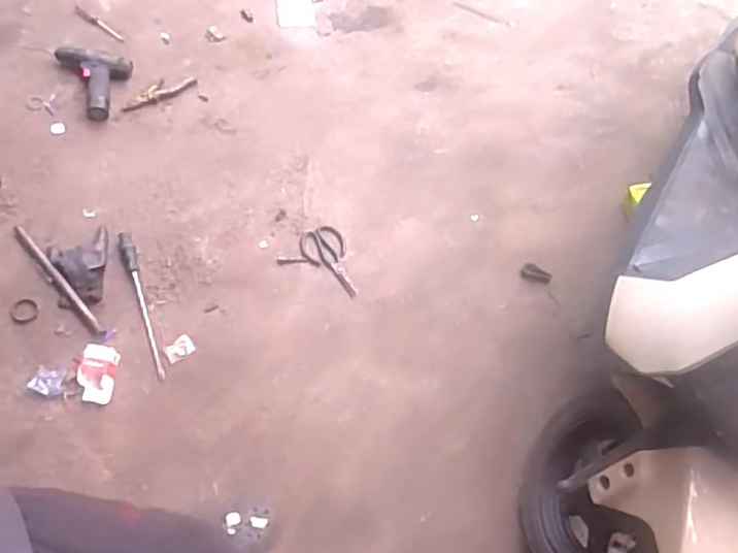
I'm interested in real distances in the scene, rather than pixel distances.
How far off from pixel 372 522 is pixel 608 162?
1083 mm

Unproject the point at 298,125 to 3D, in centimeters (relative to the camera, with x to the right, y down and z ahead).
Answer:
(-18.2, -39.0, 169.8)

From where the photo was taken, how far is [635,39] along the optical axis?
187.5 centimetres

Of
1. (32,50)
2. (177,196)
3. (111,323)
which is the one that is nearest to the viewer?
(111,323)

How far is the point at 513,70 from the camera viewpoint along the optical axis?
181.6cm

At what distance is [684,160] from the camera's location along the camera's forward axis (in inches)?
52.36

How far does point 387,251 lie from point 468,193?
27.4 cm

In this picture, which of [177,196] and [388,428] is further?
[177,196]

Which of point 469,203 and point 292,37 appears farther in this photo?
point 292,37

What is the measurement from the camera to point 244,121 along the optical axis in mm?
1707

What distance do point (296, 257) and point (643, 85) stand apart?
108.9cm

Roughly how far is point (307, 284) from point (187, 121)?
22.33 inches

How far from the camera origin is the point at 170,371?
1.38 m

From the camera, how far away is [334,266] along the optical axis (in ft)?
4.99

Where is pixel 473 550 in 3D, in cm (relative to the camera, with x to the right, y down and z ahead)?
(20.7, 54.2, 130.3)

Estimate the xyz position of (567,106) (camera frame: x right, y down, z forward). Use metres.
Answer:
(0.536, -0.458, 1.778)

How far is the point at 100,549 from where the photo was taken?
57.8cm

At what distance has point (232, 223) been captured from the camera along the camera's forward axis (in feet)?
5.11

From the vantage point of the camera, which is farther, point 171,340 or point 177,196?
point 177,196

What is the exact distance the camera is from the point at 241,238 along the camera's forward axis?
5.055 feet

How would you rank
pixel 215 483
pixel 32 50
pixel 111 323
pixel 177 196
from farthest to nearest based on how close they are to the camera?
1. pixel 32 50
2. pixel 177 196
3. pixel 111 323
4. pixel 215 483

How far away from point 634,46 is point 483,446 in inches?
48.26

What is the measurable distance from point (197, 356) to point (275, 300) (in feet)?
0.68
